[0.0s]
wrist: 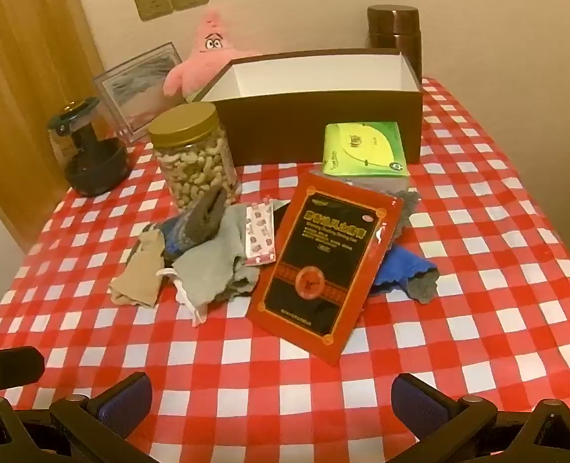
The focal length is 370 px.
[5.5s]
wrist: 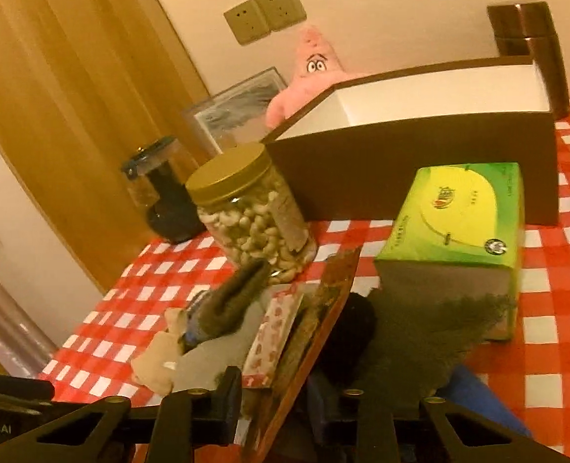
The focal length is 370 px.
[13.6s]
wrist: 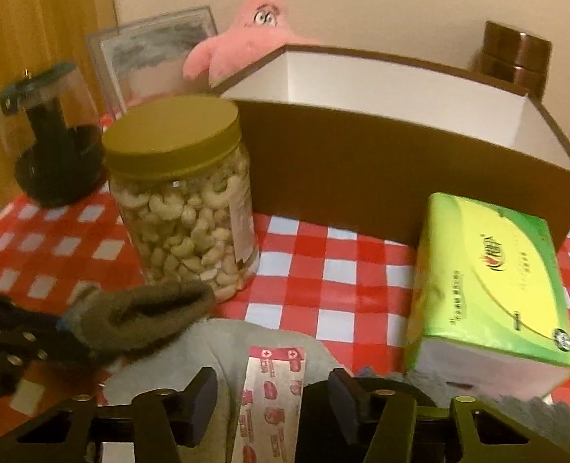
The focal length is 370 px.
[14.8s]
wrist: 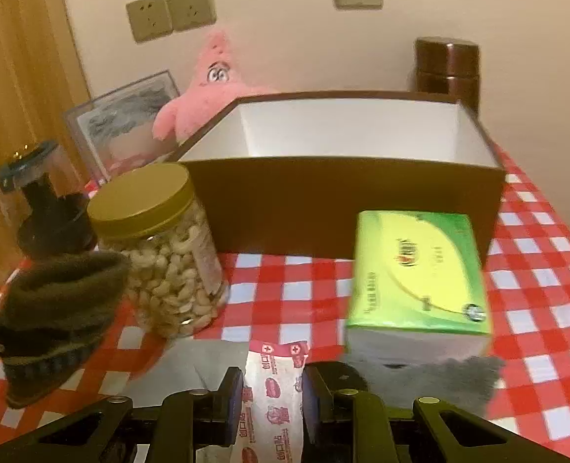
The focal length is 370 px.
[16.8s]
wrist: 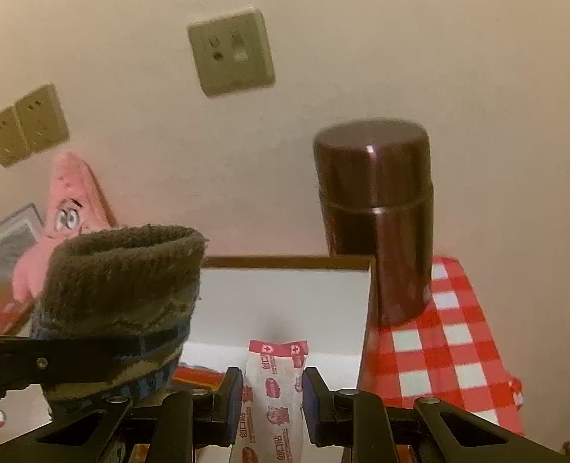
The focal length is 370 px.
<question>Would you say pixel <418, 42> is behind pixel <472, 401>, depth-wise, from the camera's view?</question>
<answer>yes</answer>
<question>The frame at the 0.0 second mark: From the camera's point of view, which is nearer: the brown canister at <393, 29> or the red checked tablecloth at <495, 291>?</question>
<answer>red checked tablecloth</answer>
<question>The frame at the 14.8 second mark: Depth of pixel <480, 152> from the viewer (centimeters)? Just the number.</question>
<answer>37.4</answer>
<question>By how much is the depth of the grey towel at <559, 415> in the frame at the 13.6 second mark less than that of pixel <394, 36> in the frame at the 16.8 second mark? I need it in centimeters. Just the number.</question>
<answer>22.4</answer>
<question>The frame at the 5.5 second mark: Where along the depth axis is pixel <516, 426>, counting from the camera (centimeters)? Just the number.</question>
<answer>16.2</answer>
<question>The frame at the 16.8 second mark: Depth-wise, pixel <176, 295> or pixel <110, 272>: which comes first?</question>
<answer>pixel <110, 272></answer>
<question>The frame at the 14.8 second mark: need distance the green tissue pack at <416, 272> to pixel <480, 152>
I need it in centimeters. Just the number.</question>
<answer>22.0</answer>
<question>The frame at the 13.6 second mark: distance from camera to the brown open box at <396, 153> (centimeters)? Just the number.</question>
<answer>27.6</answer>
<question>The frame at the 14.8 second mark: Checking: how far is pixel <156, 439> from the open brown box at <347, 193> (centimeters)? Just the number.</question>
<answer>29.6</answer>
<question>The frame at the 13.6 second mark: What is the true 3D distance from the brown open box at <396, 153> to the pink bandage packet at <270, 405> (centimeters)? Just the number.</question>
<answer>20.6</answer>
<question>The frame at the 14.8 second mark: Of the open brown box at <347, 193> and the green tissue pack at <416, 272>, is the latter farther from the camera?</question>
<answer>no</answer>
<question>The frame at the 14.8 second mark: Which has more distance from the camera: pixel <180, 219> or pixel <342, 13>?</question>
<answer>pixel <342, 13></answer>
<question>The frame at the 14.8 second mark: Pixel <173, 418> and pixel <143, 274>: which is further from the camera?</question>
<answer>pixel <143, 274></answer>
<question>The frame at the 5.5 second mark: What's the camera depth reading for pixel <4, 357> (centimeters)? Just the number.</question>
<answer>103.7</answer>
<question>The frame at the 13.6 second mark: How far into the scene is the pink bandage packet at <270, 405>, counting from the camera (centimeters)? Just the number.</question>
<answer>16.3</answer>
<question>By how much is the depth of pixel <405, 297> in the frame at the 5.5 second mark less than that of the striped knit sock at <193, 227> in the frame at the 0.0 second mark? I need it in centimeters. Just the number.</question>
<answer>14.5</answer>
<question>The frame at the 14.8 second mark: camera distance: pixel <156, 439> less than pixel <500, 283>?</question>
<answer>yes</answer>
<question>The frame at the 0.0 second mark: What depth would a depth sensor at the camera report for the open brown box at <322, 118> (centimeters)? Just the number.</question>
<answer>51.4</answer>
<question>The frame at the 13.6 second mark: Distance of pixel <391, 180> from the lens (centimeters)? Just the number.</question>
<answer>29.4</answer>
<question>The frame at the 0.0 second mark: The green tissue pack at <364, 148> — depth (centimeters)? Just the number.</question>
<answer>42.5</answer>
